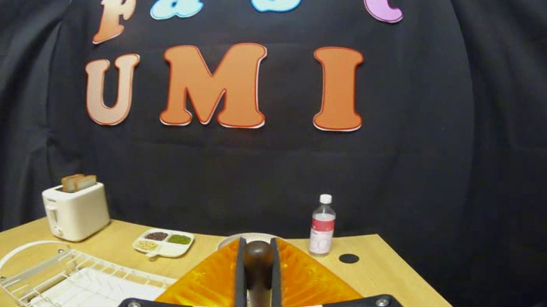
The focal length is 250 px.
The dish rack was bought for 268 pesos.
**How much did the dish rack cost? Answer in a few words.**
268 pesos

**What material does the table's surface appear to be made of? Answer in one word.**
Wood

**quick check: the surface at (216, 210) or the white toaster at (76, 210) closer to cam?**
The white toaster at (76, 210).

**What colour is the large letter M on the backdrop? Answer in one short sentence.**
The letter M is orange.

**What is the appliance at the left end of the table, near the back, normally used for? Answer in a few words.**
Toasting bread

